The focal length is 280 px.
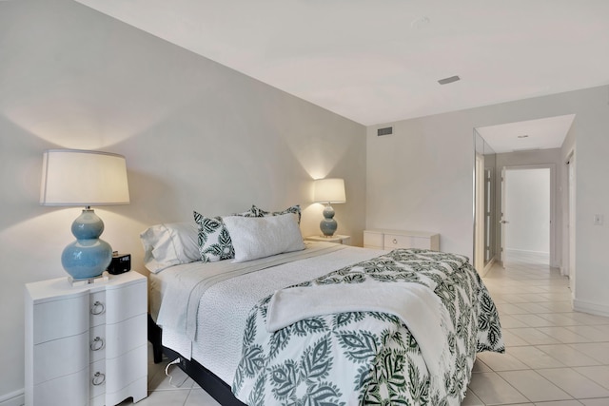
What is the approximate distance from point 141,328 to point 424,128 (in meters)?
4.35

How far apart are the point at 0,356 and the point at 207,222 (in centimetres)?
138

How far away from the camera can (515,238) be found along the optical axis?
6844mm

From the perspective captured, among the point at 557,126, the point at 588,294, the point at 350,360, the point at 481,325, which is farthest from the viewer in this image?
the point at 557,126

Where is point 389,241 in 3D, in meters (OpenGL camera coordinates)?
(1.29, -0.59, -4.26)

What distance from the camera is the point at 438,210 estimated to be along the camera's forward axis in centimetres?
428

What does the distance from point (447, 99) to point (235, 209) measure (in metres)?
3.03

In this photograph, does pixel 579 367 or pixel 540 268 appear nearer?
pixel 579 367

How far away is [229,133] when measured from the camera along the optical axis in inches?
113

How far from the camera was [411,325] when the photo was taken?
1.11 meters

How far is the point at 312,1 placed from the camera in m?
1.87

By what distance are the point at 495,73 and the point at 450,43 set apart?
37.1 inches

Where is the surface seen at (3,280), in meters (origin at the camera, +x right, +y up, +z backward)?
(-1.78, -0.46, -1.67)

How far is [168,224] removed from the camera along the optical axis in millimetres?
2230

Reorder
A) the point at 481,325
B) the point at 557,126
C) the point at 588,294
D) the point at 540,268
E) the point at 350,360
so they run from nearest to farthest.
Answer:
the point at 350,360 < the point at 481,325 < the point at 588,294 < the point at 557,126 < the point at 540,268

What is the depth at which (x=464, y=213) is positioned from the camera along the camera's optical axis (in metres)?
4.05

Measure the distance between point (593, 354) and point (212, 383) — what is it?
3.01 metres

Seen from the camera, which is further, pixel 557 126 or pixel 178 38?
pixel 557 126

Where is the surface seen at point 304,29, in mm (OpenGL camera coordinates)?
(4, 1343, -2174)

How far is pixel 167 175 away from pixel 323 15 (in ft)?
5.76

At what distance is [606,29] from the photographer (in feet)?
7.06

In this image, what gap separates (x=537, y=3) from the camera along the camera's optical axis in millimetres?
1863

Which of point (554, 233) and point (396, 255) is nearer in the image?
point (396, 255)
